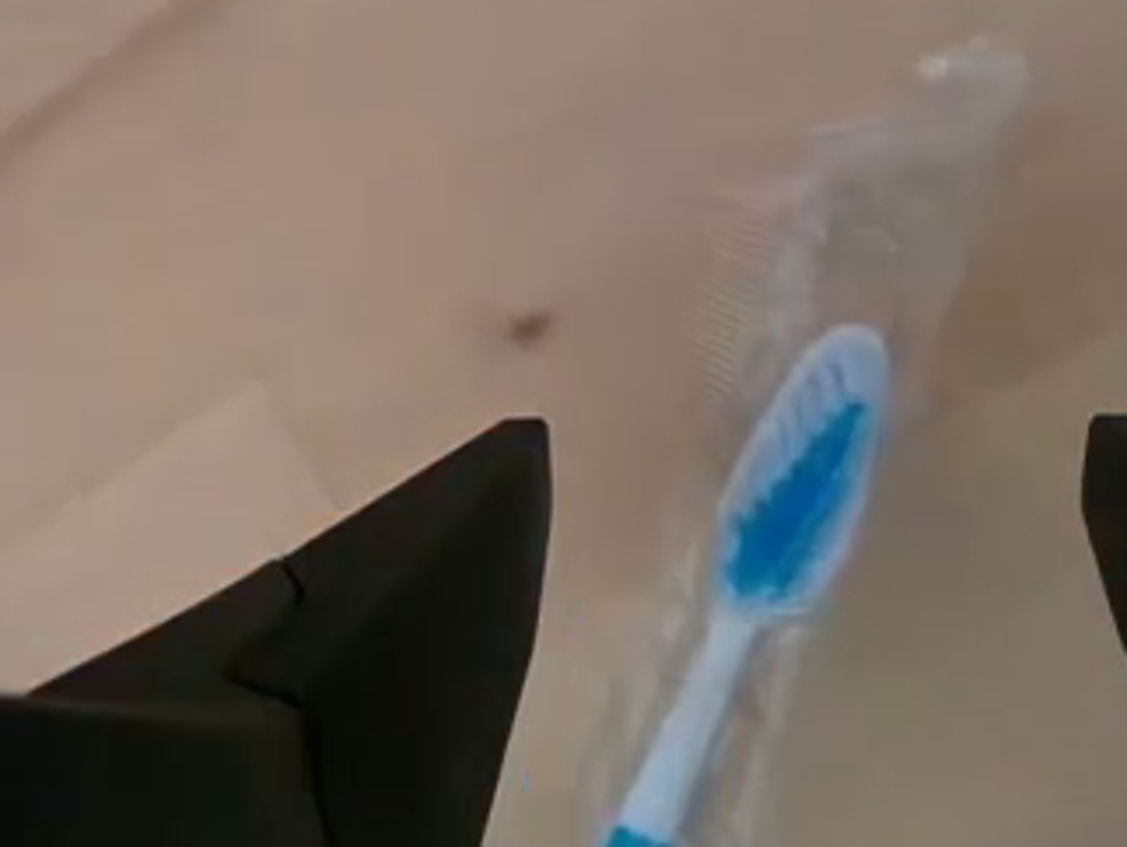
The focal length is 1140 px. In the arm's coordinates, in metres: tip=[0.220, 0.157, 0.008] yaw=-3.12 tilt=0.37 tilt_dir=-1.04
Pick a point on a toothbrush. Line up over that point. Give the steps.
Toothbrush: pixel (792, 502)
Going straight down, the gripper lands at: (829, 417)
Gap right in the picture: about -0.005 m
Gap up in the picture: about -0.010 m
Picture right, in the arm's axes = (cos(yaw), sin(yaw)) = (cos(-3.12), sin(-3.12)) = (-1.000, -0.022)
Picture up, in the arm's axes = (-sin(yaw), cos(yaw)) = (0.022, -1.000)
Move = gap right * picture right + gap up * picture up = -0.005 * (-1.000, -0.022) + (-0.010) * (0.022, -1.000) = (0.005, 0.010) m
New position = tip + move = (0.220, 0.157) + (0.005, 0.010) = (0.225, 0.167) m
Distance to move = sqrt(0.005^2 + 0.010^2) = 0.011 m
Lined up to begin with (within 0.02 m)? 0.011 < 0.02, so yes
